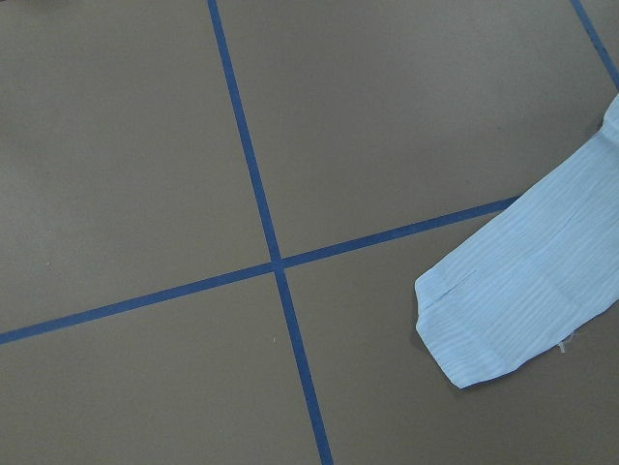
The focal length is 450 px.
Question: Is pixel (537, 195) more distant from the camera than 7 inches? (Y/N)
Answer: Y

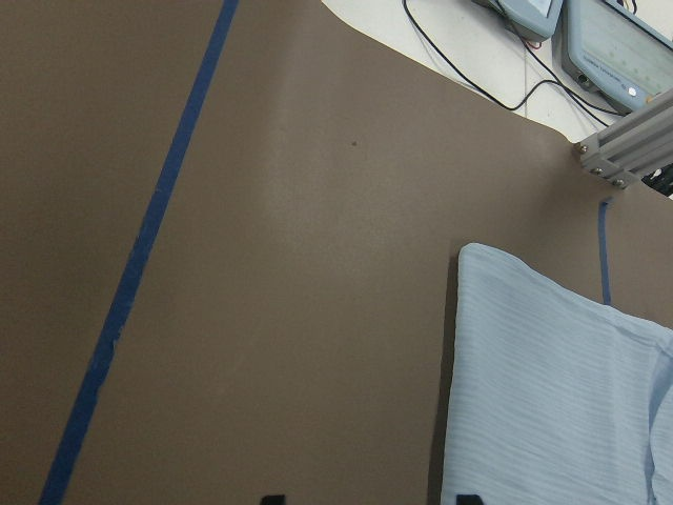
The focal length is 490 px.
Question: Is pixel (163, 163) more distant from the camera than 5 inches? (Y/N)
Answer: Y

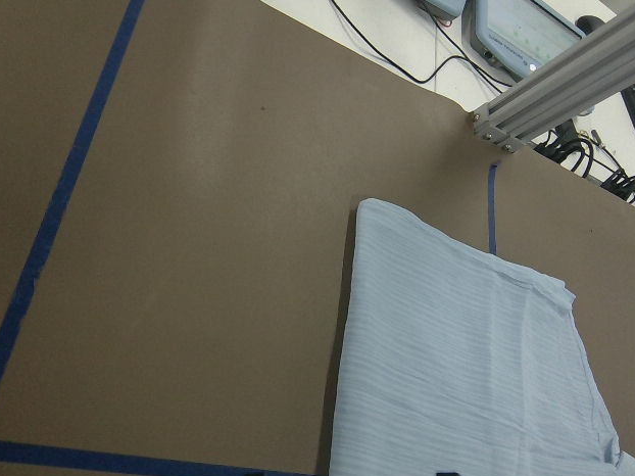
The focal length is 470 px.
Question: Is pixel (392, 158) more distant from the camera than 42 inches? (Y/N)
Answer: N

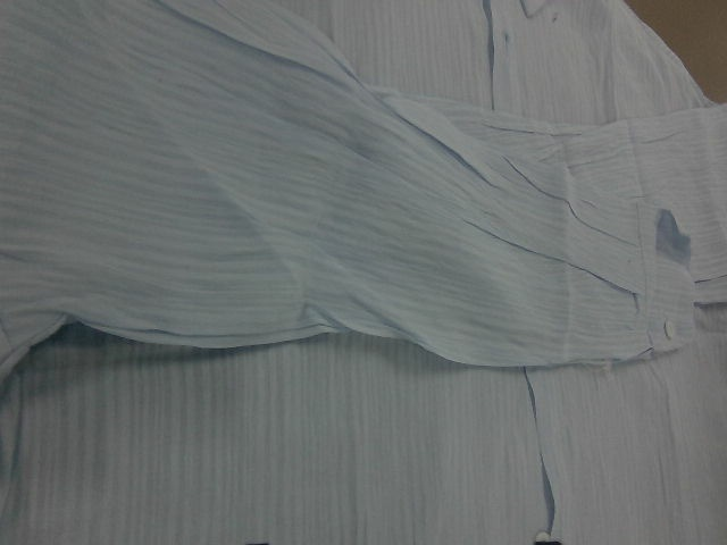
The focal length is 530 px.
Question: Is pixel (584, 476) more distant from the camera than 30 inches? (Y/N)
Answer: N

